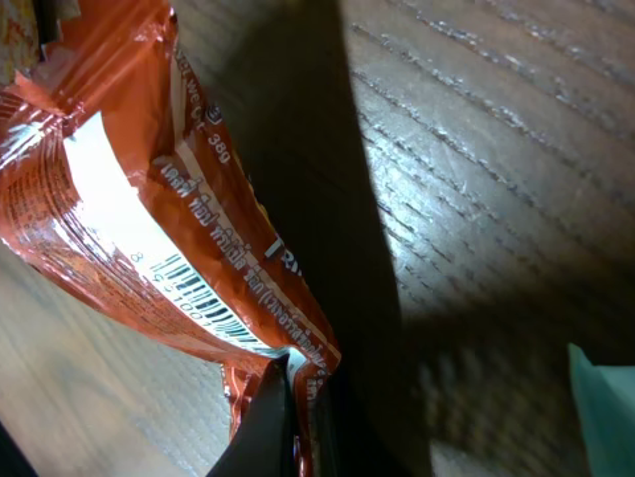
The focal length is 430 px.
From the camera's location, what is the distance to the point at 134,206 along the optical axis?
0.062 m

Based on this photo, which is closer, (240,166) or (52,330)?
(240,166)

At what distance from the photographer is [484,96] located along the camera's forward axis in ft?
0.198

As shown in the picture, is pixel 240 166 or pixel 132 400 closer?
pixel 240 166

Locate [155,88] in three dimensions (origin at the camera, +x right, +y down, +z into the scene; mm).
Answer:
(-23, -21, 59)

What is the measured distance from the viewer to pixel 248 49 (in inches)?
3.12

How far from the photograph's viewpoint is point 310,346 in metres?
0.075

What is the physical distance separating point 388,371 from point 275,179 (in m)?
0.044

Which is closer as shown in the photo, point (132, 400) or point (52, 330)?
point (132, 400)

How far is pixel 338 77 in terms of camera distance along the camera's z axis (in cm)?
7.1

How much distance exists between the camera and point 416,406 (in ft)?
0.278

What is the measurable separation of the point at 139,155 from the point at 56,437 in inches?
9.57

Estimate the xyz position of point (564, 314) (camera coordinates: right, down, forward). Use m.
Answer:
(0.036, 0.011, 0.064)

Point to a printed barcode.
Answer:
[193, 298]

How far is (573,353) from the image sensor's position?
0.065 m

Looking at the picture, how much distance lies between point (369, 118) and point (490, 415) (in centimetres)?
5.6

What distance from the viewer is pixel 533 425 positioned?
7.3cm

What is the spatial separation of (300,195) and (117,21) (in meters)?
0.042
